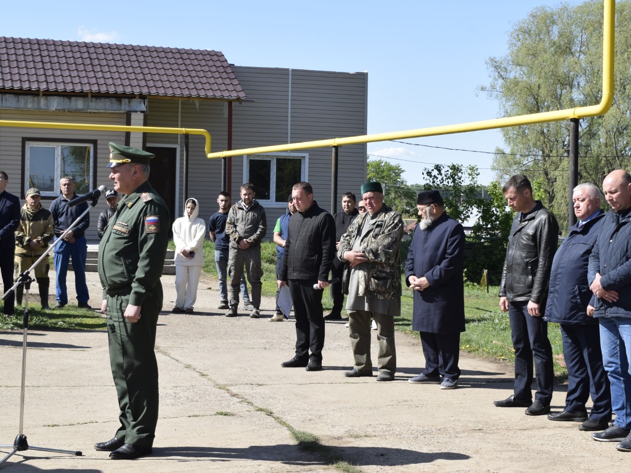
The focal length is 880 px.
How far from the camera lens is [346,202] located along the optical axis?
12.4 metres

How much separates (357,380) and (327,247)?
144 cm

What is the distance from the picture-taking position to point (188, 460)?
18.3ft

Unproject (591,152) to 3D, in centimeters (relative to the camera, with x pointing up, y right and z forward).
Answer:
(442, 1454, 4631)

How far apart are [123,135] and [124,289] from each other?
1717cm

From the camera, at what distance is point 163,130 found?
16.7 metres

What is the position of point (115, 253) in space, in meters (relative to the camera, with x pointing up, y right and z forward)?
(-0.11, -1.31, 5.73)

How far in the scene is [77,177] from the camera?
22207mm

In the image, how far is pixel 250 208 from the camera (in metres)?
12.9

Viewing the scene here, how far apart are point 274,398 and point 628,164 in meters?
41.8

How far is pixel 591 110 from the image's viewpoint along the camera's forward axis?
7.45m

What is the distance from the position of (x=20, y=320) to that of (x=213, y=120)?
13.8 m

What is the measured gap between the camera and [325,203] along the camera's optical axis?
2498 cm

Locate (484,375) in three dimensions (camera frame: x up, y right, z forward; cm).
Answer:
(-141, 172, 891)

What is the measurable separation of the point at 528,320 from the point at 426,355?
4.89 ft

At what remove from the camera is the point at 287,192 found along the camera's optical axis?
82.1 ft

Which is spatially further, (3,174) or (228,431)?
(3,174)

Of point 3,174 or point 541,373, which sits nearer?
point 541,373

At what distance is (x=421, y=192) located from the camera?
27.8ft

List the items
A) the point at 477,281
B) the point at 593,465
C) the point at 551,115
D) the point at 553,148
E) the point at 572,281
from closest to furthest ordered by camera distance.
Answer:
the point at 593,465 < the point at 572,281 < the point at 551,115 < the point at 477,281 < the point at 553,148

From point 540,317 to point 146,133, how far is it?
1720cm

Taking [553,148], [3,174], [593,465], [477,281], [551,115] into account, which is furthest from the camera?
[553,148]
